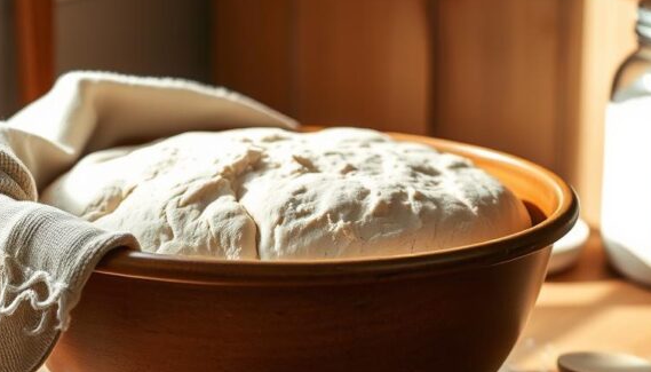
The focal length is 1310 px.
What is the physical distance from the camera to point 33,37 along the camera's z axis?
147cm

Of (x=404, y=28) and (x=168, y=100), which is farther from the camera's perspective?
(x=404, y=28)

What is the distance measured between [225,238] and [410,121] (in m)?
0.79

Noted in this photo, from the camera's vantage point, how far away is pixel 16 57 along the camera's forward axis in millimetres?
1522

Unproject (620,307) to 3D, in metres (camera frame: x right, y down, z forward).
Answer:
(0.29, 0.12, 1.32)

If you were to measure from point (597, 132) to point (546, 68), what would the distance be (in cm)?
10

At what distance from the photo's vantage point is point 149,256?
828 mm

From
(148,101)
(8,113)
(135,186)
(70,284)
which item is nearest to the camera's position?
(70,284)

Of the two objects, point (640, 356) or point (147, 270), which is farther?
point (640, 356)

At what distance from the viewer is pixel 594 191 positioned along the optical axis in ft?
5.16

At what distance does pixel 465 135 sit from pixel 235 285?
856 millimetres

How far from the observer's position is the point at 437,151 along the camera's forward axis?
3.65 ft

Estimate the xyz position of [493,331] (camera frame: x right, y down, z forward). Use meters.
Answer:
(0.12, 0.10, 0.93)

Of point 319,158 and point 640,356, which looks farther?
point 640,356

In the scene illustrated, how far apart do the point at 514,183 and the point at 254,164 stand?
25 cm

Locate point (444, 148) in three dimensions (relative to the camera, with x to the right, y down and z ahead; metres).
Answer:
(0.11, -0.03, 1.18)

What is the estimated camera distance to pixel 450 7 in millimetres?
1604

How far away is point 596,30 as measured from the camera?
1522 millimetres

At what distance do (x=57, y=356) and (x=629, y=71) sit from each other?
70 centimetres

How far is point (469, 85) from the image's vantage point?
1.62 m

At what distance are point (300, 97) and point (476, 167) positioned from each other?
26.1 inches

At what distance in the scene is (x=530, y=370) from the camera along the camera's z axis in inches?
46.8

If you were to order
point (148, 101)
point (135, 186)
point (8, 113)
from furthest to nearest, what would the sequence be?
point (8, 113) > point (148, 101) > point (135, 186)
